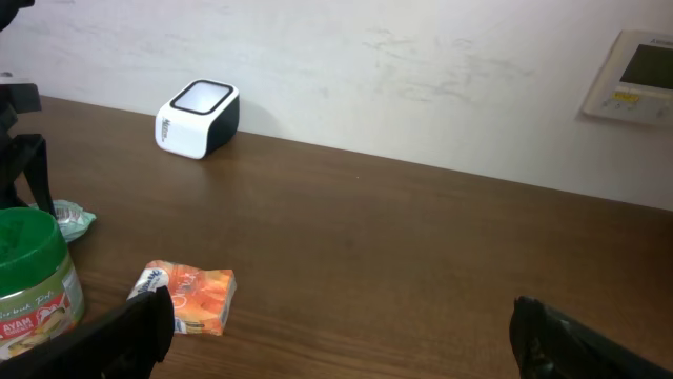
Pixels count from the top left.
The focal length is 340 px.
The distance from the camera to pixel <126, 18> is 57.0 centimetres.
Judging by eye, pixel <506, 361> is 28.6 centimetres from the camera.
The depth of pixel <229, 47> is 57.2 centimetres.
Along the camera's viewing axis, pixel <251, 44> is 56.6 centimetres out.
The image puts pixel <373, 200> at a depth of 48.6 centimetres.
